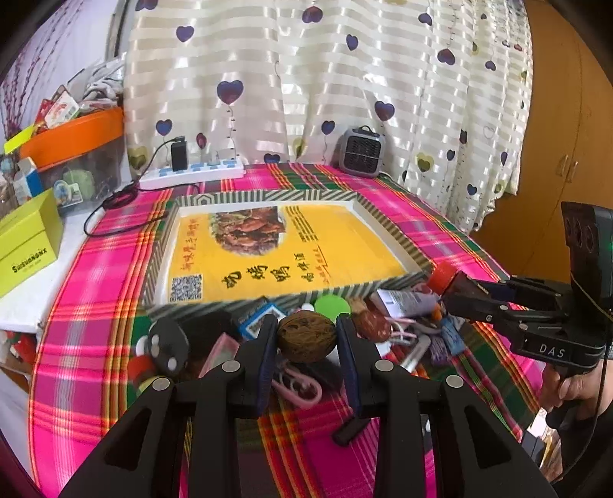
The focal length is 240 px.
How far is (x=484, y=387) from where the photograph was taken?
0.169 meters

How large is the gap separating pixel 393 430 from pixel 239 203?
1.245 feet

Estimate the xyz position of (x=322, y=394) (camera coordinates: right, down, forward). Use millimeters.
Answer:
(12, 99, 155)

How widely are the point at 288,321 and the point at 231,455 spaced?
7.0cm

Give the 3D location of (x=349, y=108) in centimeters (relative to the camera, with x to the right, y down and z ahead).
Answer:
(12.1, -42.5, 55.2)

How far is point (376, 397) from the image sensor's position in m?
0.065

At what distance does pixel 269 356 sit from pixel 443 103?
87.7 centimetres

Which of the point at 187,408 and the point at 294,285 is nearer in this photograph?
the point at 187,408

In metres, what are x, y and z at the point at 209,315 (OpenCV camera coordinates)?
(-0.081, 0.047, 0.184)

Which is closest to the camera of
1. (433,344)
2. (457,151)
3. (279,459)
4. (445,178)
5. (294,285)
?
(279,459)

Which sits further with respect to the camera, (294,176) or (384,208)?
(294,176)

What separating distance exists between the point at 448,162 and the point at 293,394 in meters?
0.896

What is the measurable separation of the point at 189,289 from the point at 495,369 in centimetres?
36.3

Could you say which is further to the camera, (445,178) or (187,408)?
(445,178)

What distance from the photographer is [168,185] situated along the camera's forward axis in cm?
45.0

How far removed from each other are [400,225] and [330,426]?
367 millimetres

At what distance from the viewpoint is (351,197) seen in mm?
429

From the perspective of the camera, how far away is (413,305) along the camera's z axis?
0.707 feet

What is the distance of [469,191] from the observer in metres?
0.790

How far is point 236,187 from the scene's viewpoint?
0.467 m

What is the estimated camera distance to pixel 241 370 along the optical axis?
75 millimetres

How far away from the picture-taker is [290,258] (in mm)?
292

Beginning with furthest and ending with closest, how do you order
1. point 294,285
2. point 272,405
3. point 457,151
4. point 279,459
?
point 457,151, point 294,285, point 272,405, point 279,459
